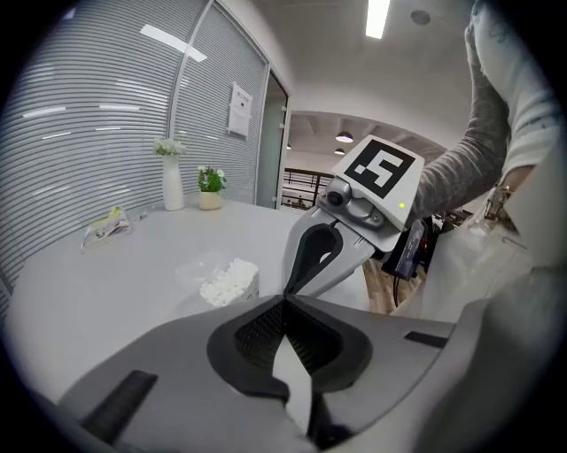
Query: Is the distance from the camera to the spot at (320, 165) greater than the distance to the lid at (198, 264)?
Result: Yes.
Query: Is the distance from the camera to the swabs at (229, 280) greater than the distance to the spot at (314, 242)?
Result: No.
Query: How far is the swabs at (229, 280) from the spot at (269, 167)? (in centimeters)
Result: Best guess: 264.0 cm.
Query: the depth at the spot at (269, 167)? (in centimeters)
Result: It's 246.4 cm away.
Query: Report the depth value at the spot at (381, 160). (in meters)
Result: It's about 0.103 m away.
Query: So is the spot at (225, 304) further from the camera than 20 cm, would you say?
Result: No.
